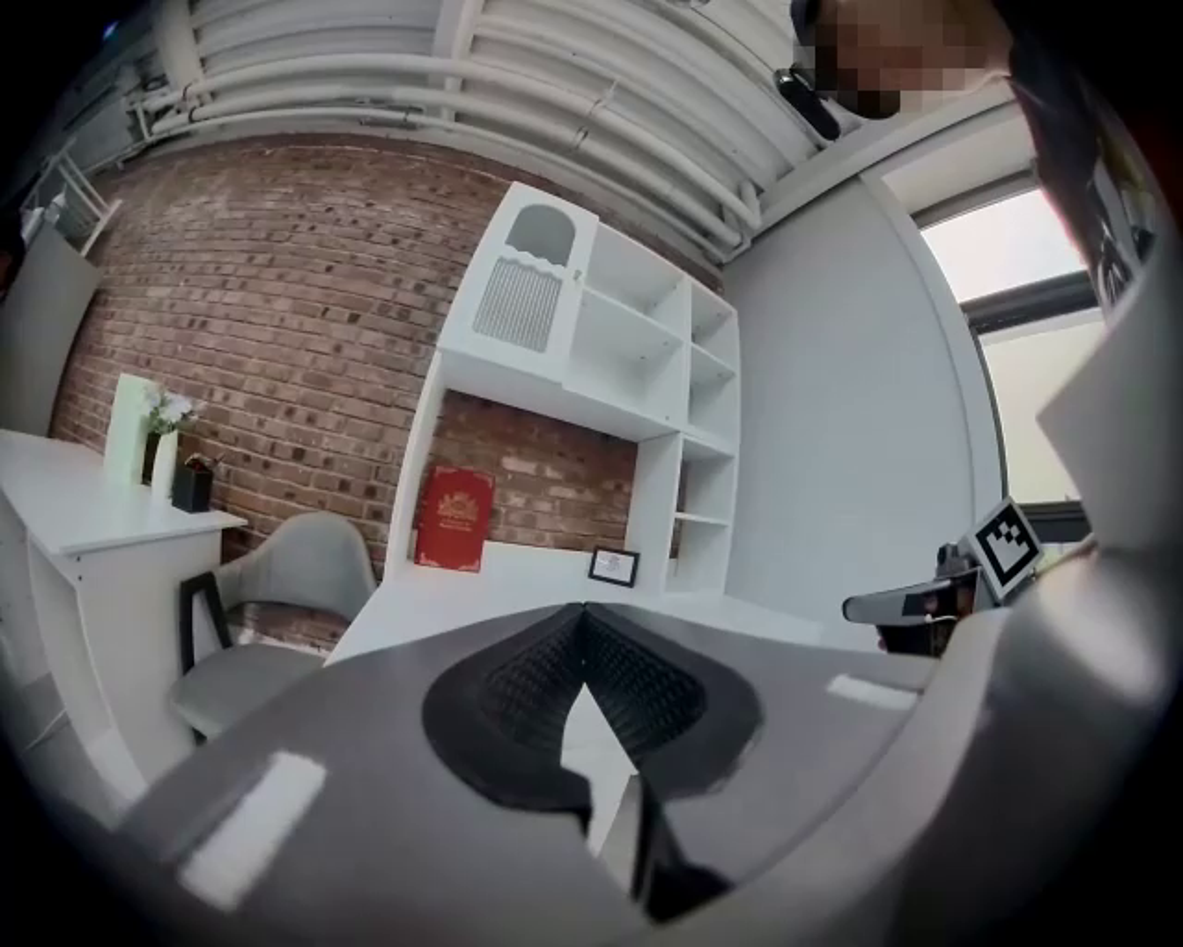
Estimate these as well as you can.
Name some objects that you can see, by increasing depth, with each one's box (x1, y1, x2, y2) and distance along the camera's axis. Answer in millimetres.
white shelf cabinet: [386, 183, 739, 594], 664 mm
red book: [414, 466, 494, 572], 710 mm

